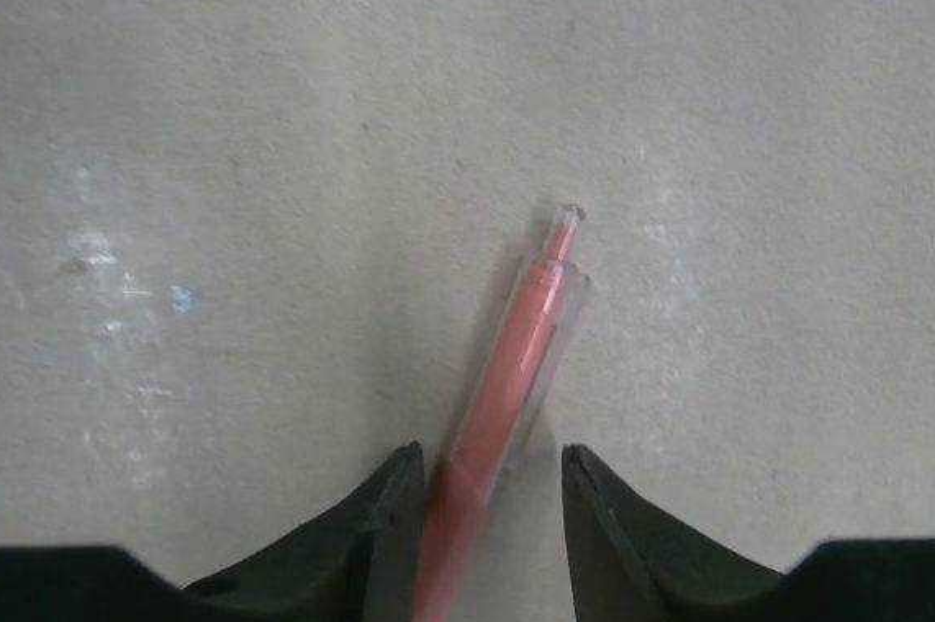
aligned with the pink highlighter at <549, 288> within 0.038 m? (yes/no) yes
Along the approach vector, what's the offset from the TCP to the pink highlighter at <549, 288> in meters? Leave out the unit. 0.023
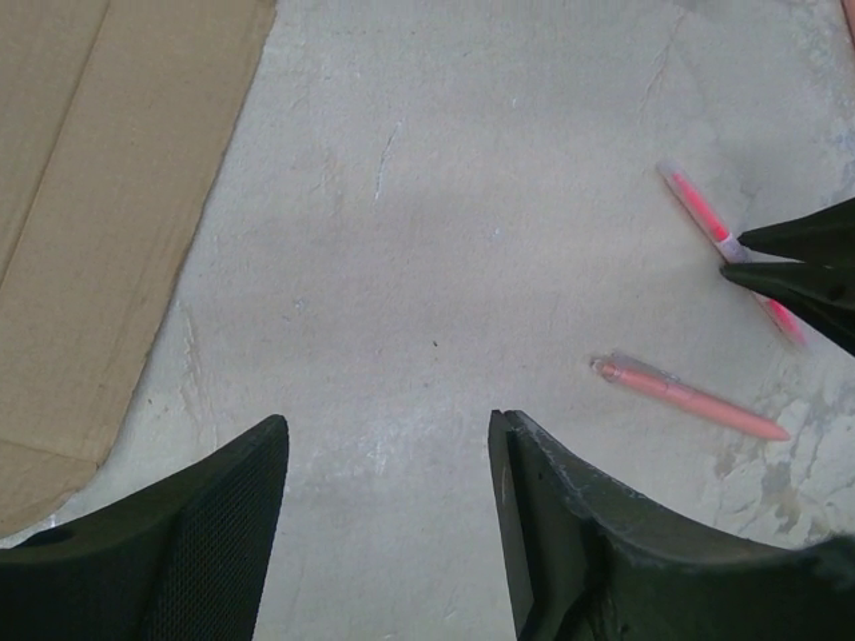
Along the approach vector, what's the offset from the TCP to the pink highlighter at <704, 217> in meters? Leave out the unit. 0.159
